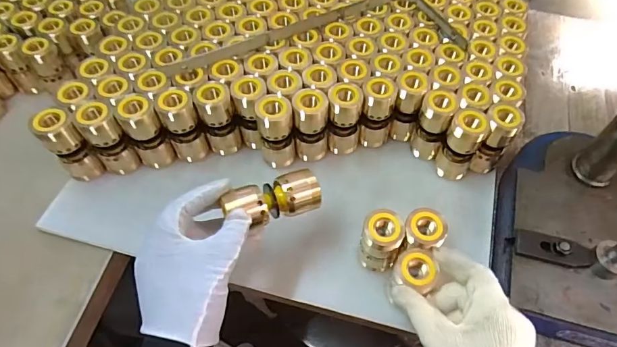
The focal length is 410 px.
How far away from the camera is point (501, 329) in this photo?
30.6 cm

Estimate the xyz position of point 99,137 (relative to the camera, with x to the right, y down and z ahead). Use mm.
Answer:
(-230, -39, 478)

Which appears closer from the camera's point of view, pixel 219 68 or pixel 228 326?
pixel 219 68

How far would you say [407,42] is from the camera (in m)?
0.525

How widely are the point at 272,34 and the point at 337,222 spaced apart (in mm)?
249

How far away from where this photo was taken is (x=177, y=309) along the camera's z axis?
32.1cm

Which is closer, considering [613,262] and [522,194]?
[613,262]

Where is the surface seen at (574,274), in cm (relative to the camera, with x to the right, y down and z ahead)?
(26.9, 10.2, 39.3)

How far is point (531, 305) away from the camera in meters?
0.375

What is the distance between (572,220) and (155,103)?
479 millimetres

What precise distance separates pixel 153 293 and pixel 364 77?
328 mm

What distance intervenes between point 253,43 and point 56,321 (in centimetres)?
37.1

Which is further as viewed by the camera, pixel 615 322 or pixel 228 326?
pixel 228 326

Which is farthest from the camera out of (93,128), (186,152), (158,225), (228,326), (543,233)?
(228,326)

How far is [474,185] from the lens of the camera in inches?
19.73

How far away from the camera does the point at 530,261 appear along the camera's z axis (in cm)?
39.8

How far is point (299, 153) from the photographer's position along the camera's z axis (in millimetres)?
528

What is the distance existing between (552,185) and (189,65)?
43.9 cm

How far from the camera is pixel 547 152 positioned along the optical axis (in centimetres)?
47.4

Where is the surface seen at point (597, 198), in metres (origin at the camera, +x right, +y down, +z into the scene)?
(0.328, 0.029, 0.442)

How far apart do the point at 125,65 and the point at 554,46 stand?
634mm

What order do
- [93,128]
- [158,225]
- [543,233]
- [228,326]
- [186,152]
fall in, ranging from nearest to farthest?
1. [158,225]
2. [543,233]
3. [93,128]
4. [186,152]
5. [228,326]

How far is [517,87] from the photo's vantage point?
46.8 centimetres
